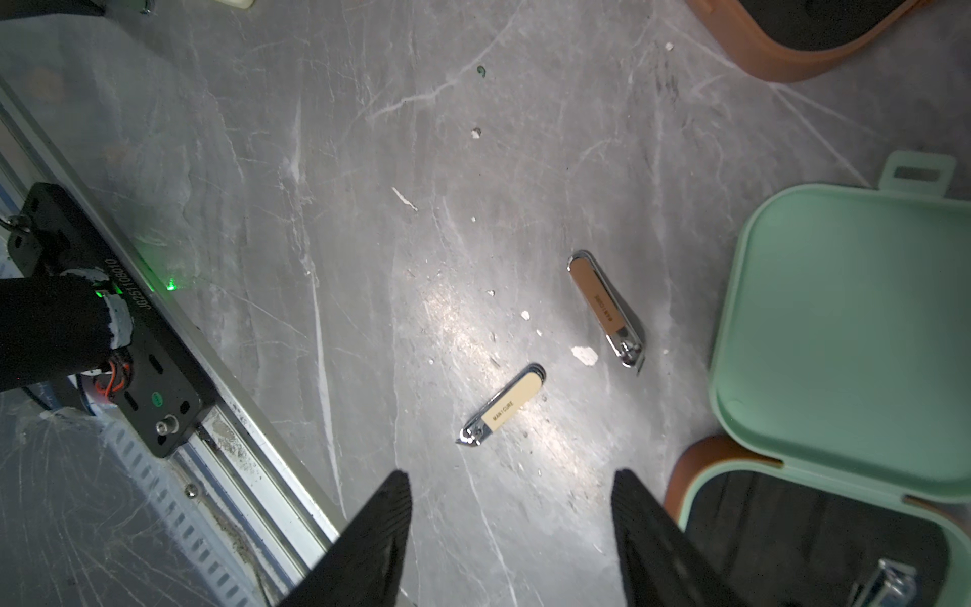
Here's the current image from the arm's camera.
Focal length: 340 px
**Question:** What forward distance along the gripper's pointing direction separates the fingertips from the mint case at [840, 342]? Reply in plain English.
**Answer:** The mint case at [840, 342]: 6.4cm.

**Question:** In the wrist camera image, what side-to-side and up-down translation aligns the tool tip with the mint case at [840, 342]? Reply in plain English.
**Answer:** 15.1cm right and 0.6cm up should do it.

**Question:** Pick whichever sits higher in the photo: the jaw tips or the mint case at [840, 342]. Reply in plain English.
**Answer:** In the photo, the mint case at [840, 342] appears higher than the jaw tips.

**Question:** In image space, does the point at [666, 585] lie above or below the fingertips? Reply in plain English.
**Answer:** The point at [666, 585] appears below the fingertips in the image.

